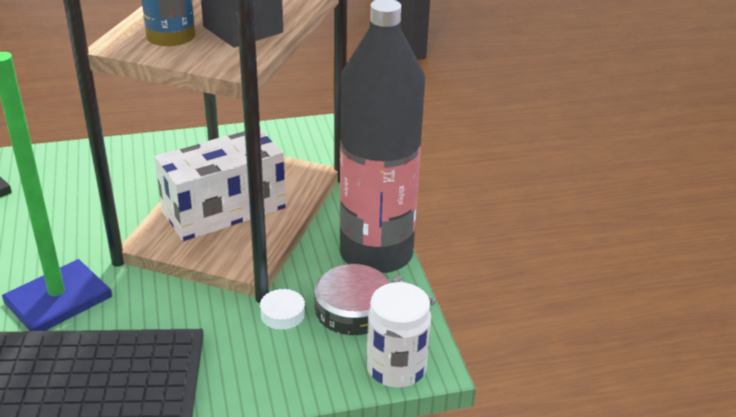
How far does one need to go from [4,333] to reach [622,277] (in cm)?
148.0

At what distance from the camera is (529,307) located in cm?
199.2

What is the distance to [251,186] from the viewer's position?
92.0cm

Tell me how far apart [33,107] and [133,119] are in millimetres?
300

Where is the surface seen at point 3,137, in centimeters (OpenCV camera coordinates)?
(-98.9, -19.2, 248.6)

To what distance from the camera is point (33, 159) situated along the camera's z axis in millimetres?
895

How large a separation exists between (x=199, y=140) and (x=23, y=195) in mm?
246

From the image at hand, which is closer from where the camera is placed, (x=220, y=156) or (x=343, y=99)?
(x=343, y=99)

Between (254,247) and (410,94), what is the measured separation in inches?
8.98

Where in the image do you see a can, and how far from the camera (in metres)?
[347,298], 0.971 metres

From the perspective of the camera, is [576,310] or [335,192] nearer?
[335,192]

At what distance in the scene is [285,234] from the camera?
3.560ft

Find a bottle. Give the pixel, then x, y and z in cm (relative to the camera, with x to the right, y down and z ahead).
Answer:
(380, 144), at (1.3, -6.6, 95.4)

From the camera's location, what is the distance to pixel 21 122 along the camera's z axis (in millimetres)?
866

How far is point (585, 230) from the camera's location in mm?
2216

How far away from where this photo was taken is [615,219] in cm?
225.6

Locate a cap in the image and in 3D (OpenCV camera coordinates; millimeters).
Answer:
(282, 309), at (-92, 108, 983)

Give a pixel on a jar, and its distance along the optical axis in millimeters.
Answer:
(398, 334), 870 millimeters

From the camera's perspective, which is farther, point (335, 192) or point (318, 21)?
point (335, 192)

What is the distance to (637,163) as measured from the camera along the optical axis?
2.459m

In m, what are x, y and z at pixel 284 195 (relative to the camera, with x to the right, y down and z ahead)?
(-0.102, -0.015, 1.113)
